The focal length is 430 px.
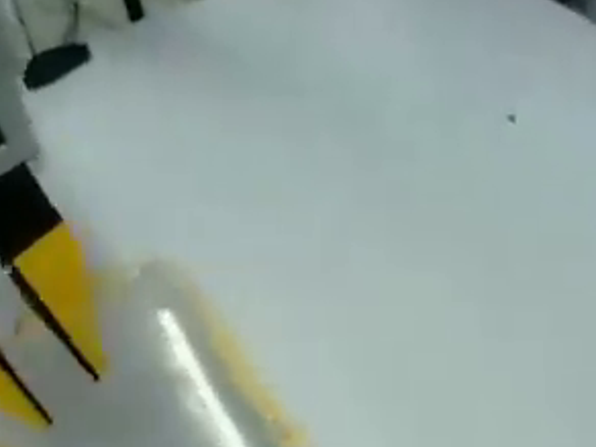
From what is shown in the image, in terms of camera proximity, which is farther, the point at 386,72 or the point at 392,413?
the point at 386,72

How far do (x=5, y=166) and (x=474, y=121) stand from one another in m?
0.403

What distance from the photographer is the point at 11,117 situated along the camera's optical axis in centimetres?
10.6

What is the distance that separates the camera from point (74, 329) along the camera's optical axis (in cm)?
11.3

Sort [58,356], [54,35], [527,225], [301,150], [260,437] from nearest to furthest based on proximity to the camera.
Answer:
[260,437]
[58,356]
[527,225]
[301,150]
[54,35]

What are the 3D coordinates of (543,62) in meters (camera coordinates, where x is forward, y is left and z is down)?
(0.519, -0.360, -0.240)

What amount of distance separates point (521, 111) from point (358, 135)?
0.207m

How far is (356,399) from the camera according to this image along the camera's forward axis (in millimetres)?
223

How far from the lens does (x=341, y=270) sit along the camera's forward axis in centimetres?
27.9

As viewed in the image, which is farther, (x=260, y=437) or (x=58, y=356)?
(x=58, y=356)

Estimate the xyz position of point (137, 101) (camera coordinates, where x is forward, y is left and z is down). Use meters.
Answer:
(0.422, 0.163, -0.134)

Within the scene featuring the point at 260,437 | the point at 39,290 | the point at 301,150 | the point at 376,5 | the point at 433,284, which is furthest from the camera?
the point at 376,5

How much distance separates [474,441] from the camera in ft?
0.674

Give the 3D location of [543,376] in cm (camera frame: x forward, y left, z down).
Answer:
(23.0, -16.1, 8.8)

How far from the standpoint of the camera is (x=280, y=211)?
31.2cm

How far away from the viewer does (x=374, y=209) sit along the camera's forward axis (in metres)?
0.315

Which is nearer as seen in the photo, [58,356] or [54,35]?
[58,356]

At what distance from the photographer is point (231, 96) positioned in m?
0.417

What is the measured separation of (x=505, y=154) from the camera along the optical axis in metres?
0.368

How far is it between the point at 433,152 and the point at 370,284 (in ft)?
0.507

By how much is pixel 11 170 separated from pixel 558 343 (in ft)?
1.014

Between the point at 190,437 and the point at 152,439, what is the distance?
0.073 ft

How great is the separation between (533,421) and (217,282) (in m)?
0.220
